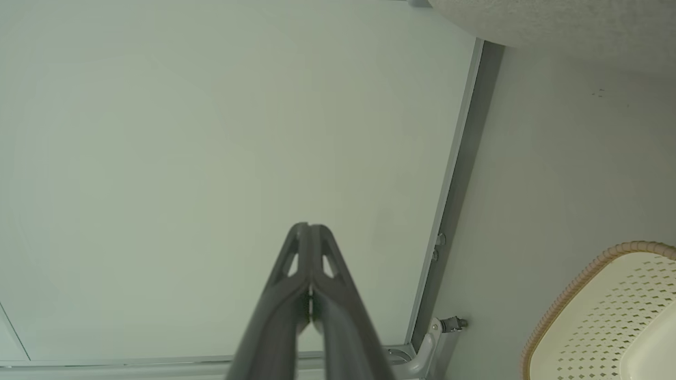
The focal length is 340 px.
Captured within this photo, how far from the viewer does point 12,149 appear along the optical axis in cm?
63.8

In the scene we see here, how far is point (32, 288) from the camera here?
792 mm

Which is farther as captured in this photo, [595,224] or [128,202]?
[128,202]

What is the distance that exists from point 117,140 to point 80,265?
0.378 metres

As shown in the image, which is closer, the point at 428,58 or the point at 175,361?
the point at 428,58

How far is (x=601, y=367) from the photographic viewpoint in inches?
18.07

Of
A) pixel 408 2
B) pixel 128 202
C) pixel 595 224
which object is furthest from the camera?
pixel 128 202

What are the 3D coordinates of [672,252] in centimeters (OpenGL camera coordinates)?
(28.3, -5.3, -30.4)

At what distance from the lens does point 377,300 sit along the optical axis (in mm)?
987

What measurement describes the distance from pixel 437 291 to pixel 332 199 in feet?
1.586

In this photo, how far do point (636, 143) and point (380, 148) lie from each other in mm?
423

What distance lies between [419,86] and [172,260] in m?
0.726

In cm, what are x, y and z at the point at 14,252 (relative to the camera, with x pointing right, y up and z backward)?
(-82.2, -15.7, -73.7)

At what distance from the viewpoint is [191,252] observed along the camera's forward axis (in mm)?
823

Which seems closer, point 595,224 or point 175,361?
point 595,224

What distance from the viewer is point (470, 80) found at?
74.2 cm

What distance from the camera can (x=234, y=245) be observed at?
834 mm

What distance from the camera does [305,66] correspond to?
67.9 cm

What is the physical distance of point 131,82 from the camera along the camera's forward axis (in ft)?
2.086

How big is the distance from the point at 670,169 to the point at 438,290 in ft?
2.269

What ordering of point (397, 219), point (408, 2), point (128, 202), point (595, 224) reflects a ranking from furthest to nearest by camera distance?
1. point (397, 219)
2. point (128, 202)
3. point (408, 2)
4. point (595, 224)

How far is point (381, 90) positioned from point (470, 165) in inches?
13.03

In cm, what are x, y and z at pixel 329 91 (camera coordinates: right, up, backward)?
(-2.0, 20.3, -70.7)
